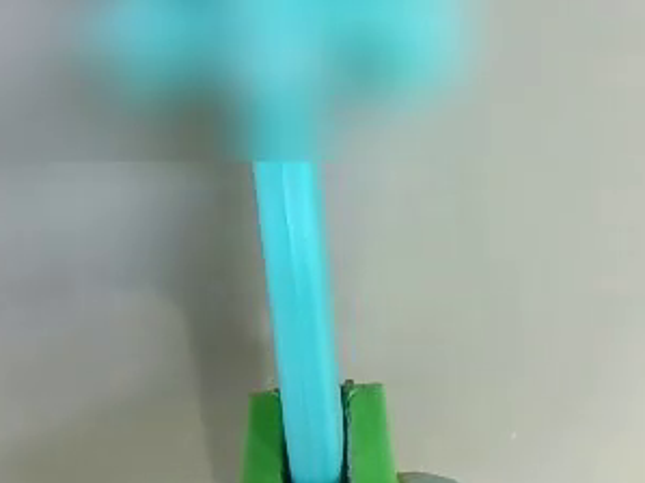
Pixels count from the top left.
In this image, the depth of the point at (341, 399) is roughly 0.139 m.
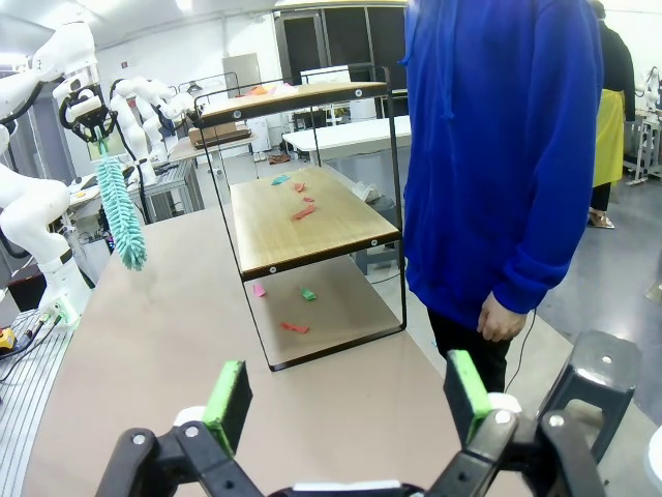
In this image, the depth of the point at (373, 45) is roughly 7.227 m.
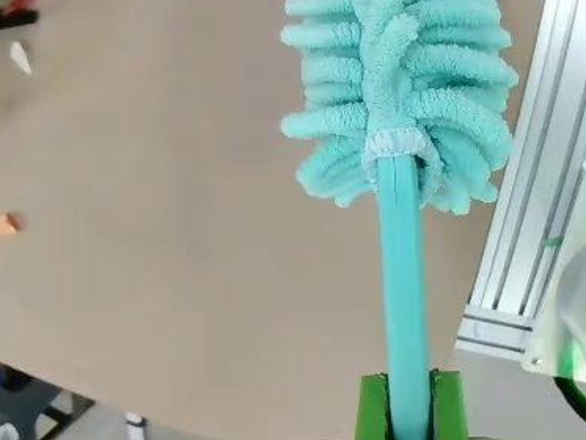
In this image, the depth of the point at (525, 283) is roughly 0.553 m.
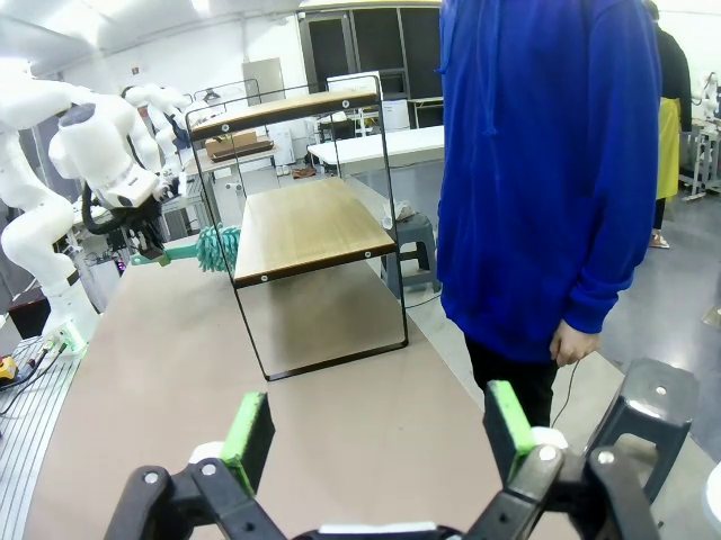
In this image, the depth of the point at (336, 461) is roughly 0.411 m.
